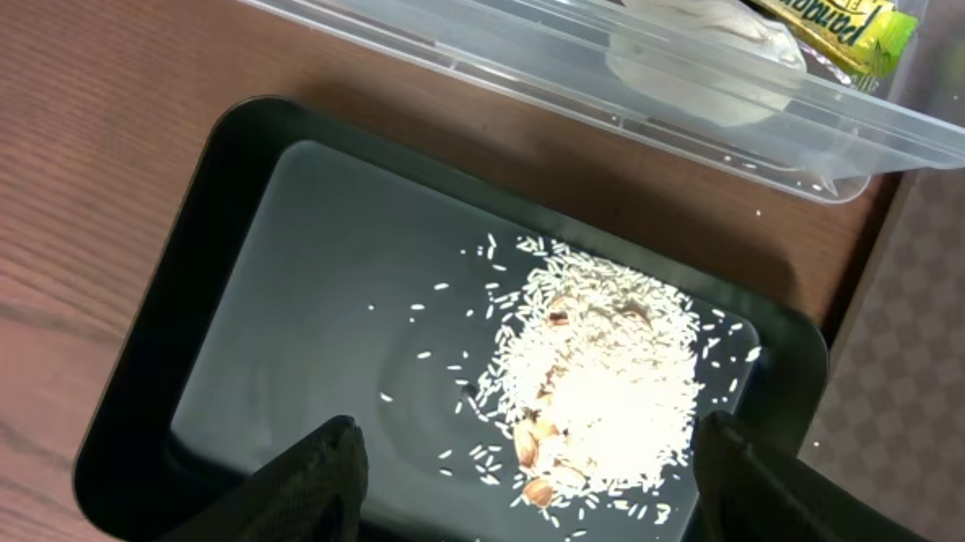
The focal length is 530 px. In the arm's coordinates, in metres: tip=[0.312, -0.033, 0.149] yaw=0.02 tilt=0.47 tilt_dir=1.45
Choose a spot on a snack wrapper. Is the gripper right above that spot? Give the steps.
Snack wrapper: at (840, 17)
Where the gripper would land: (499, 329)
Gap right in the image ~ 0.154 m
Gap up in the image ~ 0.147 m
Image right, in the arm's axes = (cos(yaw), sin(yaw)) = (cos(0.02), sin(0.02)) = (1.000, 0.020)
Image up, in the arm's axes = (-sin(yaw), cos(yaw)) = (-0.020, 1.000)
Move = gap right * image right + gap up * image up = 0.154 * (1.000, 0.020) + 0.147 * (-0.020, 1.000) = (0.151, 0.150) m
Goal = tip + move = (0.312, -0.033) + (0.151, 0.150) = (0.463, 0.117) m
Length of the move = sqrt(0.151**2 + 0.150**2) = 0.213 m
Lined up (within 0.02 m)? 0.213 >= 0.02, so no
